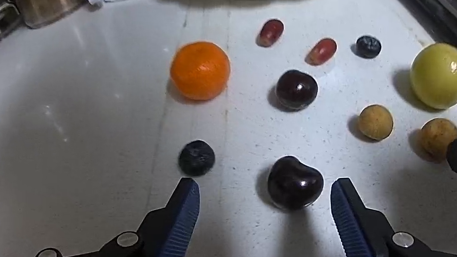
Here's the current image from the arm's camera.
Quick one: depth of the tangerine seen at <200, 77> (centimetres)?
about 19.6 cm
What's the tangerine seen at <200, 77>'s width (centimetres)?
about 4.3 cm
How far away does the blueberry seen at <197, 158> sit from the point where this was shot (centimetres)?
about 16.8 cm
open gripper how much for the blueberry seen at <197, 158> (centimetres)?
about 2.4 cm
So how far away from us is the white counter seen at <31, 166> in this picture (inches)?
about 7.1 in
